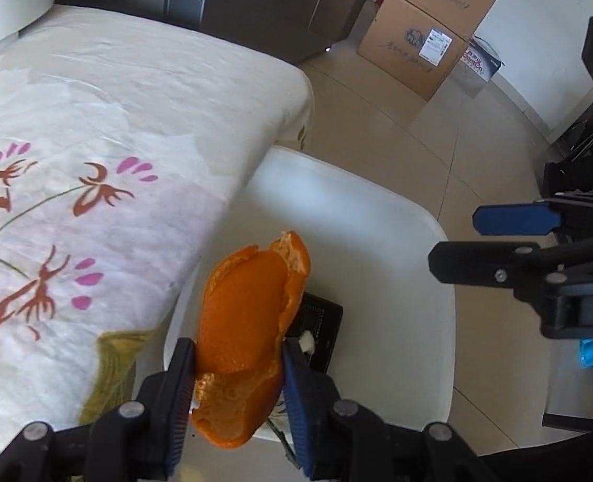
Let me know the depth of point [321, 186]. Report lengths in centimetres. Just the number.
29.3
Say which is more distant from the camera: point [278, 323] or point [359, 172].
point [359, 172]
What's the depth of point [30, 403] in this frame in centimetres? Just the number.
8.4
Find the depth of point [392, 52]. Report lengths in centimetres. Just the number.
98.7
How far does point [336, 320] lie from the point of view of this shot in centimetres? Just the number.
45.5
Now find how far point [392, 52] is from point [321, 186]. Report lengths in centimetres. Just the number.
99.7
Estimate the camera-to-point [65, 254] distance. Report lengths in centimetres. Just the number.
12.1
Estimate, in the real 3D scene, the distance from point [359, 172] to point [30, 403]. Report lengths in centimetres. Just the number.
69.7
